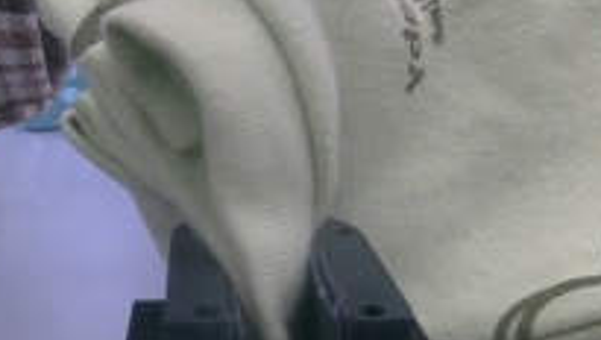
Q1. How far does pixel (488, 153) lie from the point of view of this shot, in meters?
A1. 0.124 m

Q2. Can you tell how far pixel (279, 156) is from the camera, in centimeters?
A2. 9.4 cm

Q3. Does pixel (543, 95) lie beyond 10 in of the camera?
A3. no

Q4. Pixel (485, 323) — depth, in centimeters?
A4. 10.5 cm

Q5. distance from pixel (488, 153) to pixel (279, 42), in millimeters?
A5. 49 mm

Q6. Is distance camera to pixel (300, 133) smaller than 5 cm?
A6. no

